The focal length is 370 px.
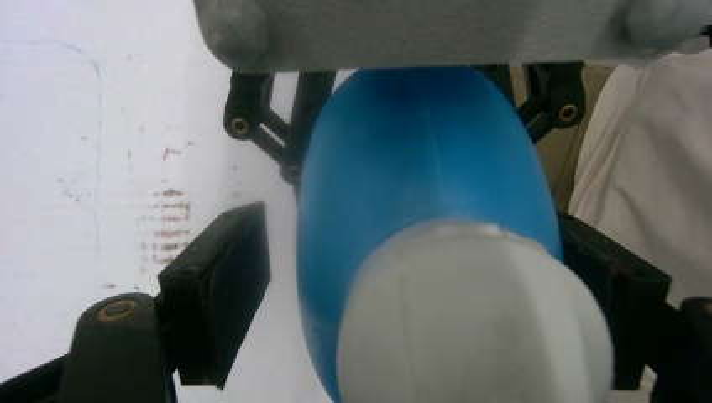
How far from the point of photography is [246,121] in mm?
92

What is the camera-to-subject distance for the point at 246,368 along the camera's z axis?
12.27 inches

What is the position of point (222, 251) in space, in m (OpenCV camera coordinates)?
(-0.034, 0.012, 0.092)

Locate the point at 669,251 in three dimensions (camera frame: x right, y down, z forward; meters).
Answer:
(0.294, 0.046, 0.340)

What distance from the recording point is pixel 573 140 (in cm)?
42.4

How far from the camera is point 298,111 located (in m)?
0.091

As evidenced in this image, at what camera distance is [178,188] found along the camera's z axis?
1.002 feet

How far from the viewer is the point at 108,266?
306 millimetres

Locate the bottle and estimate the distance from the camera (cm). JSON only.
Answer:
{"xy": [420, 168], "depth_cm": 4.5}

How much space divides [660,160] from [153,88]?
0.475 metres

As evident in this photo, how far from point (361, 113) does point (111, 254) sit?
13.07 inches

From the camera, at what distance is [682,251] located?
0.330 meters

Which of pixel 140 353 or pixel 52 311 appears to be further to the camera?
pixel 52 311

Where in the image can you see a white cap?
[469, 319]

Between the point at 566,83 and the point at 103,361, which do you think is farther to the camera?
the point at 566,83

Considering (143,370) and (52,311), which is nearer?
(143,370)

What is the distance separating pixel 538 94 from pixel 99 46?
0.348 m

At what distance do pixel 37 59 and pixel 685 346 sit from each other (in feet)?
1.394

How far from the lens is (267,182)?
1.008 ft
